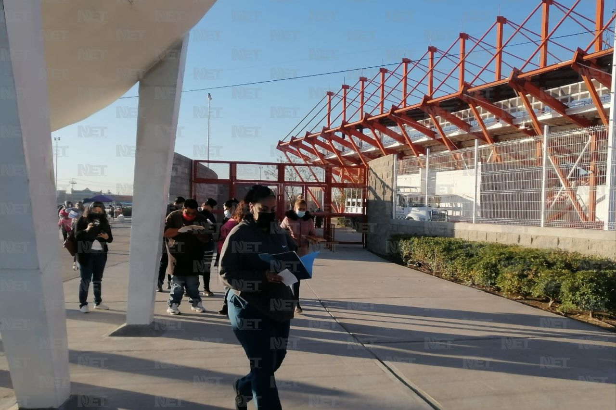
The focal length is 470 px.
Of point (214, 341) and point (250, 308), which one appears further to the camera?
point (214, 341)

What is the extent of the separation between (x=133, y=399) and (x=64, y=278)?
6.81 m

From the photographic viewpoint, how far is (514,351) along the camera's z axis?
4918mm

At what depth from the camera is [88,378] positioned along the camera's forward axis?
4121mm

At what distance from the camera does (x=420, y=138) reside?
34500 millimetres

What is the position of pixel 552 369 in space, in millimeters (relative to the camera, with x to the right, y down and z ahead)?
(2280, 1541, 4379)

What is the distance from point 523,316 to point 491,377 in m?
2.41

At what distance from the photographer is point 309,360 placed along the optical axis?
15.2 ft

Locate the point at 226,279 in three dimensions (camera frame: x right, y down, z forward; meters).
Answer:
(-0.53, 0.49, 3.08)

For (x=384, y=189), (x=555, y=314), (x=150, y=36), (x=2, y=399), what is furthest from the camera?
(x=384, y=189)

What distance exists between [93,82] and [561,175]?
7515mm

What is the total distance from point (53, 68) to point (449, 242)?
8233mm

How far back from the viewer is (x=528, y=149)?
913cm

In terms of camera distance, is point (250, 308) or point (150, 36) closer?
point (250, 308)

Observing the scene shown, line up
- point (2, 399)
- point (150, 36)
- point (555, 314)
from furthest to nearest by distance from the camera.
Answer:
point (555, 314)
point (150, 36)
point (2, 399)

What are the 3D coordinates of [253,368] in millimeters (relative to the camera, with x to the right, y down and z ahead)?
(-354, 1059, 3037)

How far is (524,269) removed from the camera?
7305 millimetres

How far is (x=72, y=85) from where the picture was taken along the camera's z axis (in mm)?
5195

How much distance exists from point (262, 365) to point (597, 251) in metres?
6.48

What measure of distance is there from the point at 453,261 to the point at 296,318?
438 cm

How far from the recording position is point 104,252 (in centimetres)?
661

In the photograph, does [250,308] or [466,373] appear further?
[466,373]

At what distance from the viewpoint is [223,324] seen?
234 inches
